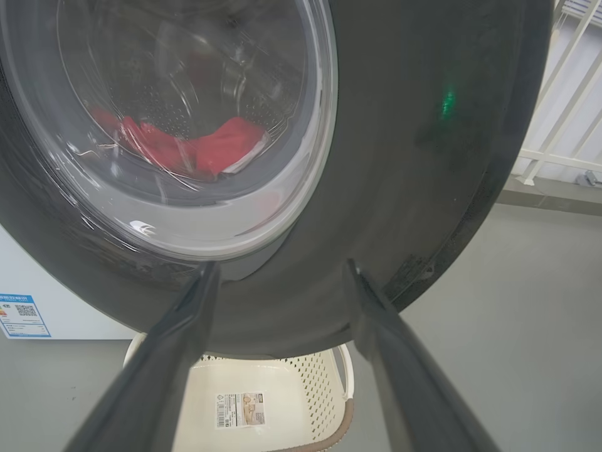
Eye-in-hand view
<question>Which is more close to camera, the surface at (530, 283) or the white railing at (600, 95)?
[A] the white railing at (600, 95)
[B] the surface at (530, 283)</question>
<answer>B</answer>
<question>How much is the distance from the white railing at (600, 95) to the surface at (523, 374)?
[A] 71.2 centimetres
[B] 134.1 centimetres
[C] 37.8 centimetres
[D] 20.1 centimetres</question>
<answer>B</answer>
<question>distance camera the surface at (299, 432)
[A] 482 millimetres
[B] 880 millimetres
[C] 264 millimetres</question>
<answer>A</answer>
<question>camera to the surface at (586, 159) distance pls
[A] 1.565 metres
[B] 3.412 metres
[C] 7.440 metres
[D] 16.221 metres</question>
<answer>A</answer>
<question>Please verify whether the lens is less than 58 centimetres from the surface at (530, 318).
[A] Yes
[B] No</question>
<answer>B</answer>
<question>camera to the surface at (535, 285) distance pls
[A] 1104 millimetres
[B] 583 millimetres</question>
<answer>A</answer>
